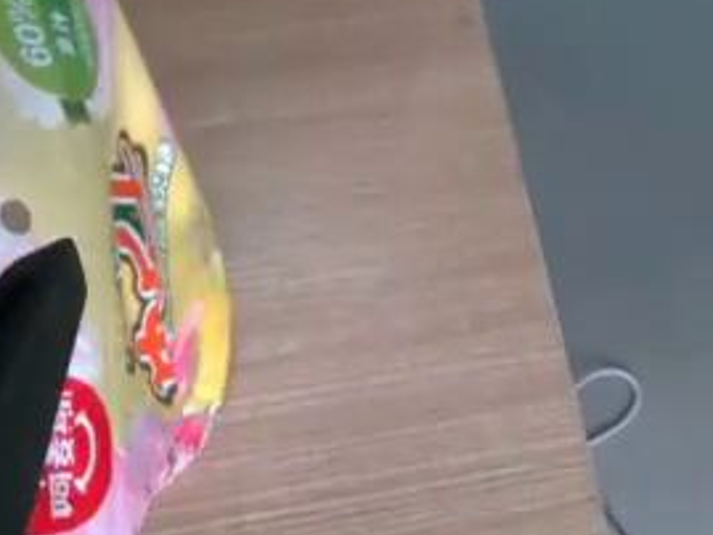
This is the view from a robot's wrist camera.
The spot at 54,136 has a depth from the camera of 20.3 cm.
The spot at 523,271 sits 41.6 cm from the camera.
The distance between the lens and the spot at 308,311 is 39.9 cm.
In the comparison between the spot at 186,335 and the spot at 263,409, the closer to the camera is the spot at 186,335.
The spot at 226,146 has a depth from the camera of 41.7 cm.
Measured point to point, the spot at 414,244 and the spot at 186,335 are 14.2 cm apart.
